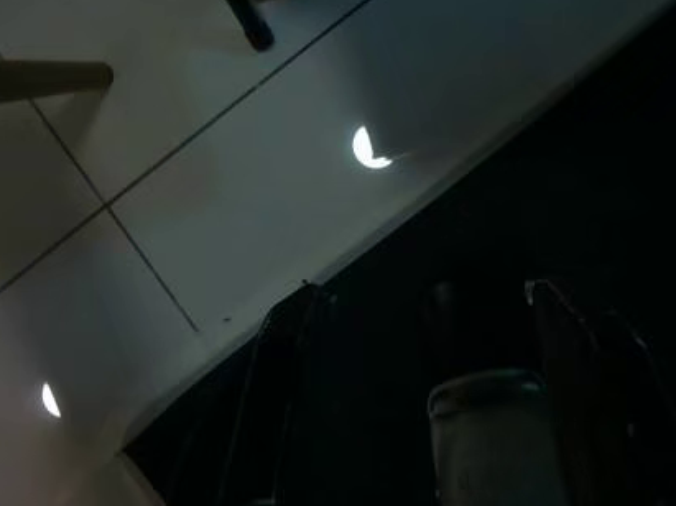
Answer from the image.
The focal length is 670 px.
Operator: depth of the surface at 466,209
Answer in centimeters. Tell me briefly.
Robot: Close to 68.4 cm.
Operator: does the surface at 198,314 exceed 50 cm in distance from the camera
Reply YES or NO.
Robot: YES
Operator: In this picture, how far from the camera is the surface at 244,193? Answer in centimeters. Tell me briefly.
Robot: 71.6 cm or so.
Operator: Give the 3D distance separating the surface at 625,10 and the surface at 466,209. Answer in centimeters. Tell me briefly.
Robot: That's roughly 26.1 cm.
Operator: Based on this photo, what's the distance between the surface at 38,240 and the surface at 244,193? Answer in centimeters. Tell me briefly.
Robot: My estimate is 23.9 cm.
